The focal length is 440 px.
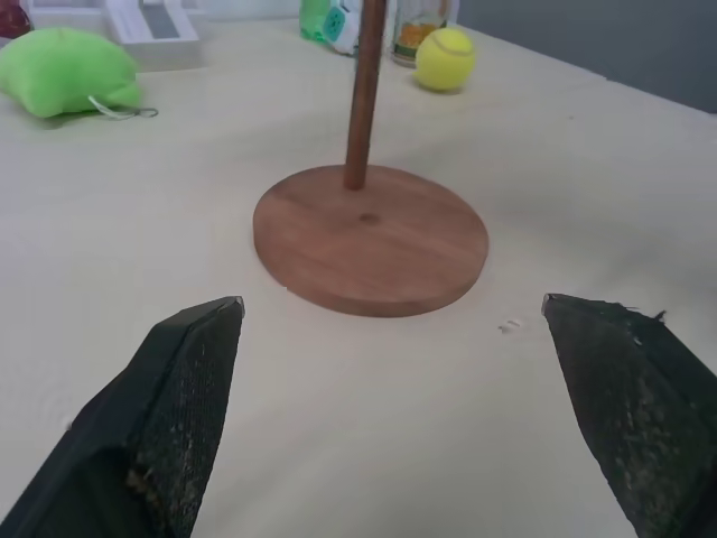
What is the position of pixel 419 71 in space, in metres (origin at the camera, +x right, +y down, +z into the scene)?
(0.066, -0.220, 0.485)

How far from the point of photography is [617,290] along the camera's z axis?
0.851 ft

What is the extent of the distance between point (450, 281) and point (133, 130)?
28.4cm

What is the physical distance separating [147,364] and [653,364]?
7.7cm

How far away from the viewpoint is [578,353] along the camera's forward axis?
89 millimetres

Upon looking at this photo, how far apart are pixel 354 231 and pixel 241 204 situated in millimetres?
83

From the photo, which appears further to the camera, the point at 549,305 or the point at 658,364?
the point at 549,305

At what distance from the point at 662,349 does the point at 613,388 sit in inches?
0.45

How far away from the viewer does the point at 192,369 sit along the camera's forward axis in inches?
2.84

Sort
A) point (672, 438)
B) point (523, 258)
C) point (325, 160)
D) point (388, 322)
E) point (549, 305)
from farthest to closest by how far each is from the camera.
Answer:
point (325, 160) → point (523, 258) → point (388, 322) → point (549, 305) → point (672, 438)

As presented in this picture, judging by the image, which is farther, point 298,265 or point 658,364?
point 298,265

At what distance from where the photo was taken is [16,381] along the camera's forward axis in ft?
0.581

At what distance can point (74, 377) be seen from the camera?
18.1 cm

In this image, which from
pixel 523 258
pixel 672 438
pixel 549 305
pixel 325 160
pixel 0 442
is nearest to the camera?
pixel 672 438

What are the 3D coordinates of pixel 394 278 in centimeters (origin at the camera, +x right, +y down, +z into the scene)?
(1.8, 0.4, 23.0)

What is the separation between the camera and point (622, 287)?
0.861 ft

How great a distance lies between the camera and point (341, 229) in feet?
0.844

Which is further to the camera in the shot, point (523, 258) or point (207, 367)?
point (523, 258)

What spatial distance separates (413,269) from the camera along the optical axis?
0.237m

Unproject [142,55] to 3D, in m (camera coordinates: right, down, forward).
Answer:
(-0.220, -0.219, 0.445)

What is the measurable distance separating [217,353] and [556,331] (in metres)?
0.073

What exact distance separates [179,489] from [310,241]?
0.185 metres

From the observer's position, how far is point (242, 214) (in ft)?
0.916
